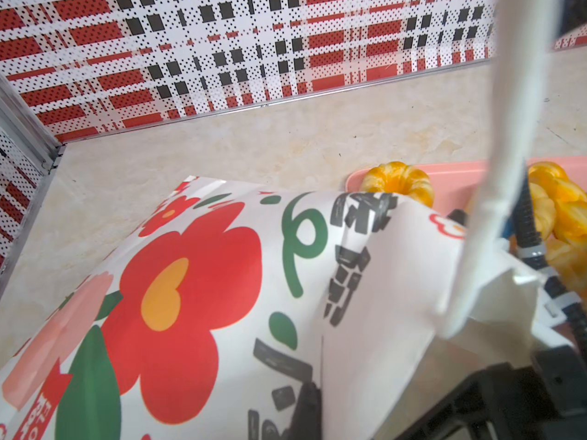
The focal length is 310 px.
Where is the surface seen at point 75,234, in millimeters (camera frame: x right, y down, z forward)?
(-281, 18, 432)

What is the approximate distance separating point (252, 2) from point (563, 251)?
0.54 meters

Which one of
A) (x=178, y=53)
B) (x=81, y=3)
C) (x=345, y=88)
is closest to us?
(x=81, y=3)

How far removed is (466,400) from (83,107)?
0.67m

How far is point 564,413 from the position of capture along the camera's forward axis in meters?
0.09

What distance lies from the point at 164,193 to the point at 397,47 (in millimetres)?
507

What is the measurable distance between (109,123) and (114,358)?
1.903ft

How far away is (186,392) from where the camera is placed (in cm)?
11.4

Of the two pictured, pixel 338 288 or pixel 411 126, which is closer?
pixel 338 288

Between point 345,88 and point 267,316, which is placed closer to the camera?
point 267,316

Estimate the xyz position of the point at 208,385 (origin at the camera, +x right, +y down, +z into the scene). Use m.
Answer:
(-0.029, 0.055, 0.112)

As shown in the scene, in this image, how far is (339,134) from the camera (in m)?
0.50

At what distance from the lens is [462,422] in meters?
0.11

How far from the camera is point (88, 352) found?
0.451ft

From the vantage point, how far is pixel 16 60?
1.653 feet

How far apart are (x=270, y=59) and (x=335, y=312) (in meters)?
0.57

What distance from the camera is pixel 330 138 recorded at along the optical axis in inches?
19.50

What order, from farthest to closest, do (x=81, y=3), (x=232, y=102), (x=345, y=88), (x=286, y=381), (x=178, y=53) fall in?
(x=232, y=102), (x=345, y=88), (x=178, y=53), (x=81, y=3), (x=286, y=381)

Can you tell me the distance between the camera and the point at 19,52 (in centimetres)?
49.9

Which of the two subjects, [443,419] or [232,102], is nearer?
[443,419]

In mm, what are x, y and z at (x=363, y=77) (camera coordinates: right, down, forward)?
(148, -277, 638)

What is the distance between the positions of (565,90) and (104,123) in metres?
0.82

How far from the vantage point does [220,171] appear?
47.5cm
